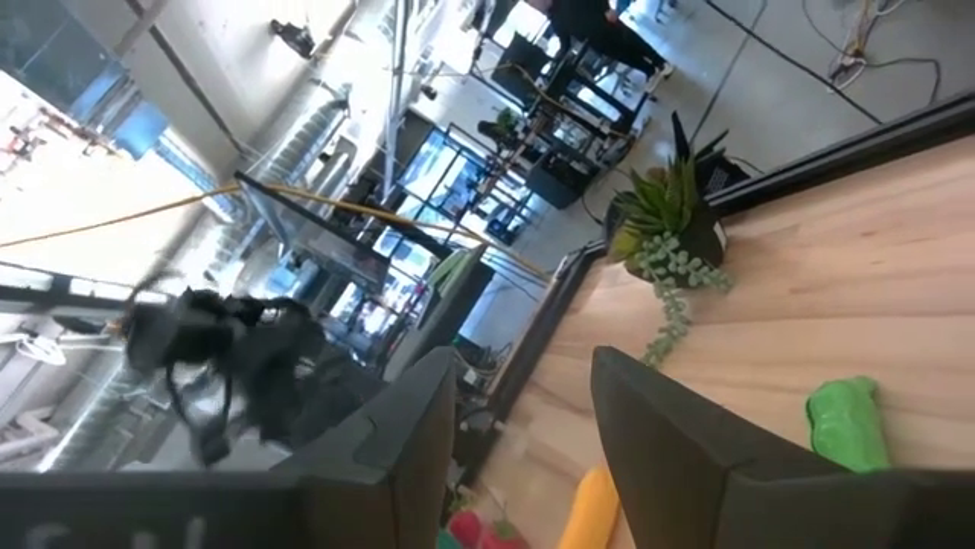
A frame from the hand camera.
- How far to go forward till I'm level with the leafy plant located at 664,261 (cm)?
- about 33.4 centimeters
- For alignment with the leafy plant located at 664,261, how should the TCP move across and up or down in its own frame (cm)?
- 15.6 centimeters to the right; 9.0 centimeters down
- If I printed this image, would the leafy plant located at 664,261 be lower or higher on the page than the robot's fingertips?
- higher
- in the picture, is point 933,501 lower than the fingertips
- yes
